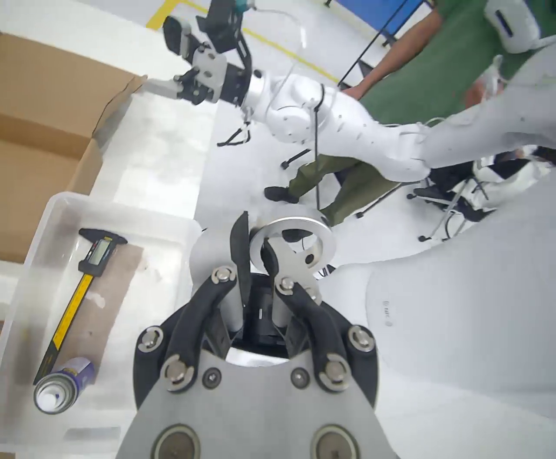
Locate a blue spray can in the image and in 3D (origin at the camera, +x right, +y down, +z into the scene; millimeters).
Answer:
[60,385], at (-215, 163, 197)

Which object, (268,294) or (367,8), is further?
(367,8)

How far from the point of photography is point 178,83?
0.969 feet

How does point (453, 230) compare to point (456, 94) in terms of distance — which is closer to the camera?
point (456, 94)

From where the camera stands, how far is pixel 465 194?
69.94 inches

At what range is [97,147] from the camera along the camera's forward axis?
34.2cm

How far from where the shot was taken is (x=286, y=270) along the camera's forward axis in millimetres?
100

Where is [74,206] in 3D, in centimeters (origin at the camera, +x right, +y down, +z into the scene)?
(-27.0, -3.6, 28.6)

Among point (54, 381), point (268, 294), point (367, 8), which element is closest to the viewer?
point (54, 381)

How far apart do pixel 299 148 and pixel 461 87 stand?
1.26 m

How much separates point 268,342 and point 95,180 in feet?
2.69

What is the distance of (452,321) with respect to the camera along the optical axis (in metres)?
0.26

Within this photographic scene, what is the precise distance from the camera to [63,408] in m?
0.20

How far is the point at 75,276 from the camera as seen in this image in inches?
12.25

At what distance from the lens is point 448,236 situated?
2359mm

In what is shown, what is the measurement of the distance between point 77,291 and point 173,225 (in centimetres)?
17.3

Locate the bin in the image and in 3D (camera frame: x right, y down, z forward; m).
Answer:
[48, 208], at (-0.273, -0.030, 0.248)

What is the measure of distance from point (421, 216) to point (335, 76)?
202.9 centimetres

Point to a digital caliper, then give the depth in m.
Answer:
(83, 287), 0.306 m

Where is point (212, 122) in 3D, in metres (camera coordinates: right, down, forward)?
(-0.133, -0.285, 0.537)

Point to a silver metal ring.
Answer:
(321,239)
